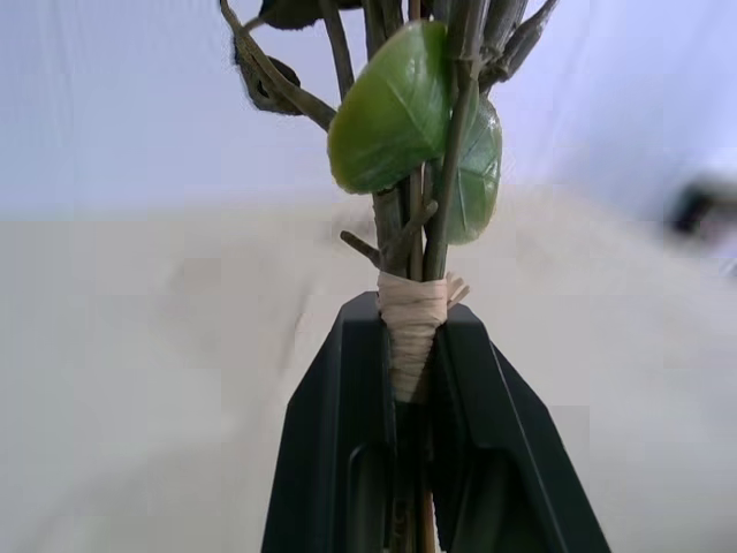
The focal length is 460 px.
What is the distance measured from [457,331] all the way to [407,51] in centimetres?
4.3

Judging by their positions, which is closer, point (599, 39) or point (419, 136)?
point (419, 136)

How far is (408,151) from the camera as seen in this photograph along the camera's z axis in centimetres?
7.1

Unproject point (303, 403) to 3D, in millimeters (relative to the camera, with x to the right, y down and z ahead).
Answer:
(-9, 18, 64)

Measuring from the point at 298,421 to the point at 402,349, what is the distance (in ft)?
0.067

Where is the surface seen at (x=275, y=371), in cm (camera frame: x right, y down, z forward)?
(-6.7, 6.7, 33.1)

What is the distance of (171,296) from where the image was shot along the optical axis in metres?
0.386

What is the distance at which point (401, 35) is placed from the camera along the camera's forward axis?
0.067 metres

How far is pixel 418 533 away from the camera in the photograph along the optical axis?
0.072 metres

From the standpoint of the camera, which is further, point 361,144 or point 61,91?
point 61,91

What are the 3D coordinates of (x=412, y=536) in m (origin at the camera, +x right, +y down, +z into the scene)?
(0.007, 0.040, 0.071)

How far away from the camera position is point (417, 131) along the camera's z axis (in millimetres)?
70

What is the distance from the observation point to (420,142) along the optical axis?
71 mm

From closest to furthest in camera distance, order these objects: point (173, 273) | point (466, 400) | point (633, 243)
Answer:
point (466, 400)
point (173, 273)
point (633, 243)

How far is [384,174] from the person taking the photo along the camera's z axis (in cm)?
7.4

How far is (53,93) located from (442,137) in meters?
0.578

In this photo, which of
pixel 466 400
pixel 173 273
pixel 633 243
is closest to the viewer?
pixel 466 400

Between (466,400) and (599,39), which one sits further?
(599,39)

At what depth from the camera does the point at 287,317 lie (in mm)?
387

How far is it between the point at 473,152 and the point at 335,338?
0.039 meters

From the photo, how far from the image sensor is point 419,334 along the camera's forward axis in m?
0.074
